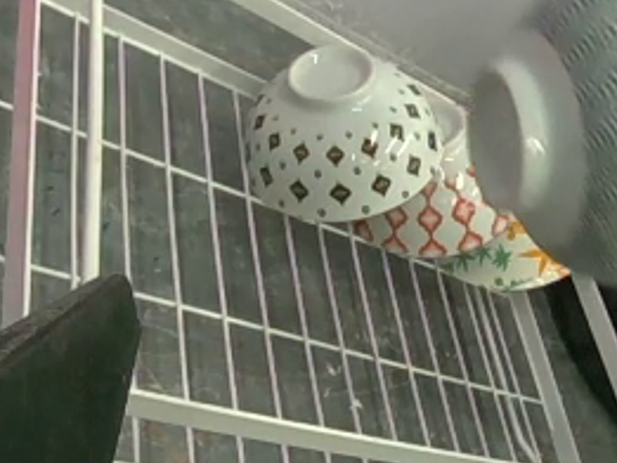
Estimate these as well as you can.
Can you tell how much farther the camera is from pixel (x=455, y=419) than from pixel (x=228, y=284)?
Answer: ~8.0 cm
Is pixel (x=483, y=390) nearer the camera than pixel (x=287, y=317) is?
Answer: No
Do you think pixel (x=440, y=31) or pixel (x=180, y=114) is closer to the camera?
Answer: Pixel (x=180, y=114)
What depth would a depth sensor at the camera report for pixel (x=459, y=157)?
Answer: ~53.5 cm
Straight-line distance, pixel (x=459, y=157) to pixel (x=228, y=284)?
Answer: ~15.2 cm
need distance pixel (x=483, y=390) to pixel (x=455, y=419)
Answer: ~4.9 cm
